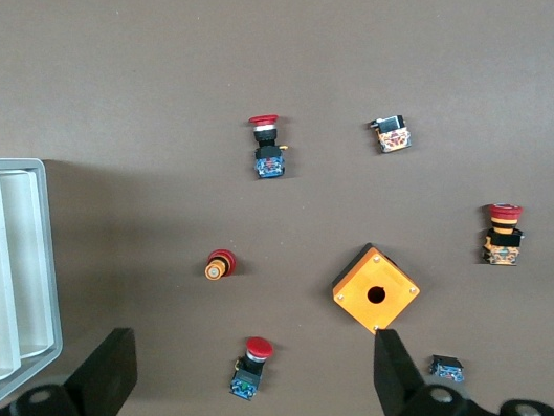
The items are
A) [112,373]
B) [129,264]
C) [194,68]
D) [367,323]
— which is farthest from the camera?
[129,264]

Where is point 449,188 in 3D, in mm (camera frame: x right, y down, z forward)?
(222, -26, 513)

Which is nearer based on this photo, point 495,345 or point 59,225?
point 495,345

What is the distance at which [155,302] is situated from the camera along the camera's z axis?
22.58 inches

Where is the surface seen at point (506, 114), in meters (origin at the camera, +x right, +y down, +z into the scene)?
(0.286, -0.117, 0.494)

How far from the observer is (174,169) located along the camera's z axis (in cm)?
54.5

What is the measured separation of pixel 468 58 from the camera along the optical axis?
48.9cm

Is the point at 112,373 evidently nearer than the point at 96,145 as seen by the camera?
Yes

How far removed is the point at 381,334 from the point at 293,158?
1.307 ft

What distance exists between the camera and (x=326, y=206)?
53.2 centimetres

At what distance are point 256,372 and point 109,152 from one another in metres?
0.356

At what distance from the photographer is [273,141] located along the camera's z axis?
1.660 ft

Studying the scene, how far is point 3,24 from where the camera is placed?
0.542 meters

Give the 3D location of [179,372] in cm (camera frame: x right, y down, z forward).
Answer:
(-13.9, 23.5, 58.5)

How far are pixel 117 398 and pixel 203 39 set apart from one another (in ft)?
1.554

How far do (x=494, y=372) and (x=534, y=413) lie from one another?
1.748 feet

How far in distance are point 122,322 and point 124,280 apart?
6.2cm

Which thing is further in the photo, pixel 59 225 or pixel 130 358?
pixel 59 225

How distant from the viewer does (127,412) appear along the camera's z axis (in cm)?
60.2

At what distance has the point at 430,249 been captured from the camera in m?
0.526

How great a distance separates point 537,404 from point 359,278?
382 millimetres

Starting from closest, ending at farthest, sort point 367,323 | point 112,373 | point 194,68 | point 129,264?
point 112,373, point 367,323, point 194,68, point 129,264

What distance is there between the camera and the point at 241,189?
0.540 metres
